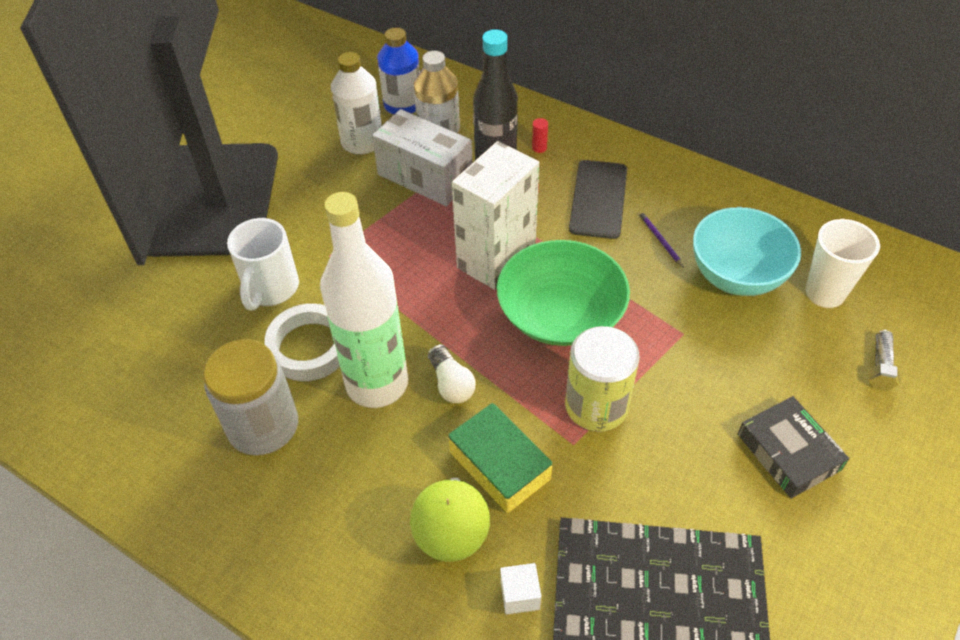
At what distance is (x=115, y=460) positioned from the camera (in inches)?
39.83

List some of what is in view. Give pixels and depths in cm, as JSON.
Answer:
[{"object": "box", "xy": [494, 211], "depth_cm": 104.1}]

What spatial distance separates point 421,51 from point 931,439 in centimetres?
96.6

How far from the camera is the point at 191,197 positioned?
4.127ft

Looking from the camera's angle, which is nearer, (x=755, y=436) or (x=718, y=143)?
(x=755, y=436)

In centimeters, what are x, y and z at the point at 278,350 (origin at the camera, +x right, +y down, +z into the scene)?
(-24.5, 3.7, 107.3)

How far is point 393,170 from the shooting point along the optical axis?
49.73 inches

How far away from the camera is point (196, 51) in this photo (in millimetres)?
1202

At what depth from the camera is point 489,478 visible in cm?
94.6

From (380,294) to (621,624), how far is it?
40.8 cm

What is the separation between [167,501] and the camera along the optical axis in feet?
3.211

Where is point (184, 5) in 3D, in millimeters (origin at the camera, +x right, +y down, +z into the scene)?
(-387, -412, 1157)

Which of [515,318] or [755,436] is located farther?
[515,318]

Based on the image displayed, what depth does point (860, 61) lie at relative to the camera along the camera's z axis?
123.0 centimetres

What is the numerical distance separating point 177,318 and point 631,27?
82.4cm

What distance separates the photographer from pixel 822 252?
106.4 cm

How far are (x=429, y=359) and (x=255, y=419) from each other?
221mm

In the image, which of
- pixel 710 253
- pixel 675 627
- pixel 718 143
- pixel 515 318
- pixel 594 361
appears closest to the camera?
pixel 675 627
